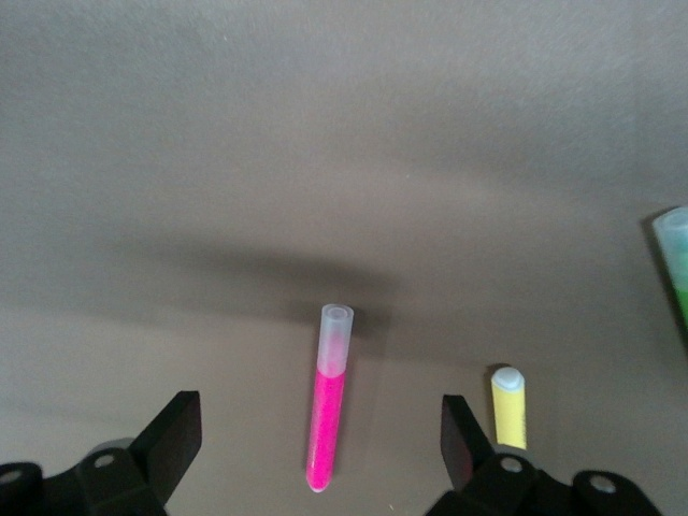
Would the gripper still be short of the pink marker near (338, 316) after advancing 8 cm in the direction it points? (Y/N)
N
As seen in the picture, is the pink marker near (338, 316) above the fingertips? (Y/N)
Y.
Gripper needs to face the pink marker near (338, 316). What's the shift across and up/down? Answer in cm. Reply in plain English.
It needs 0.6 cm to the right and 3.2 cm up.
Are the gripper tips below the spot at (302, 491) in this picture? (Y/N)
N.
